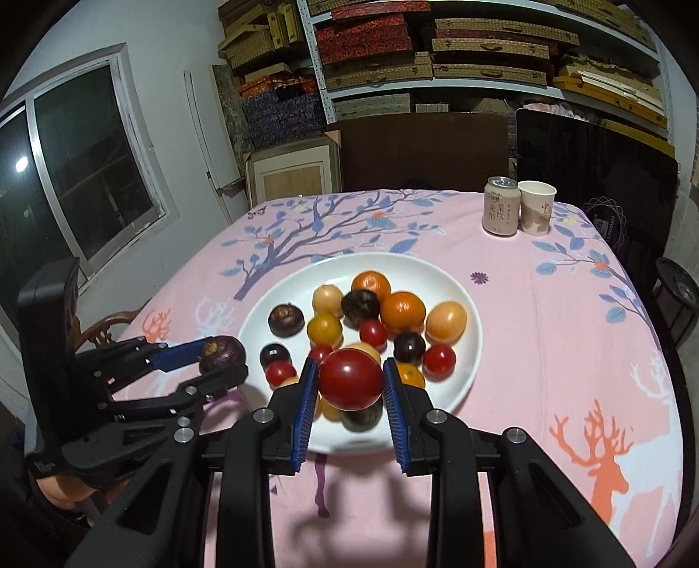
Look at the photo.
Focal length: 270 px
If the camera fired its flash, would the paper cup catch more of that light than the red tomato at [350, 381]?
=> No
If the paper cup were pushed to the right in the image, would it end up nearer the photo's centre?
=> No
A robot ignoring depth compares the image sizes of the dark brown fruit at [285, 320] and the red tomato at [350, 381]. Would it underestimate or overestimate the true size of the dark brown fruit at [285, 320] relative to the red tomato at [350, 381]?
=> Underestimate
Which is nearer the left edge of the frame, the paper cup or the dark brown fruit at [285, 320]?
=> The dark brown fruit
